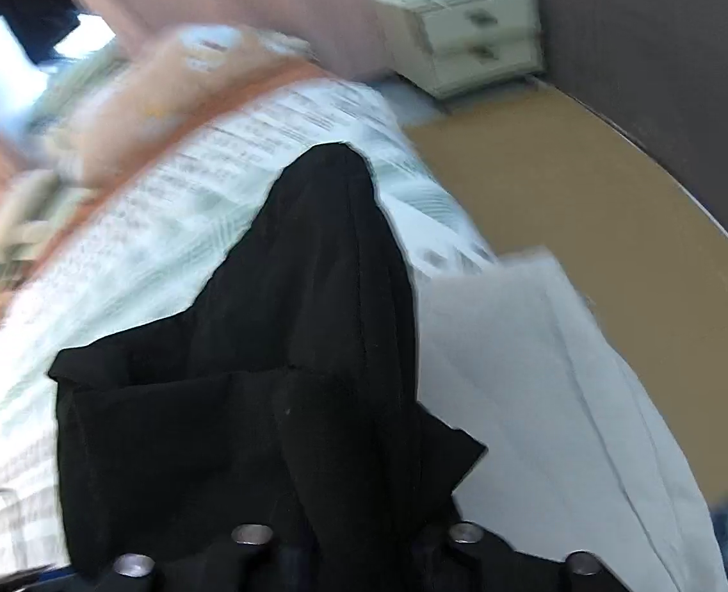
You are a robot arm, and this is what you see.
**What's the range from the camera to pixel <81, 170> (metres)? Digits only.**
0.824

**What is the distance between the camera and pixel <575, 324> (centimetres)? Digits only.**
21.9

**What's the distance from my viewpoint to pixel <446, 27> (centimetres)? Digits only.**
97.8

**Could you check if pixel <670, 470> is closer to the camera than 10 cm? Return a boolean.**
False

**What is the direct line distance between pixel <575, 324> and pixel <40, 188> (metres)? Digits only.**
1.643

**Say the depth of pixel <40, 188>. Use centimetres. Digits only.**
107.1

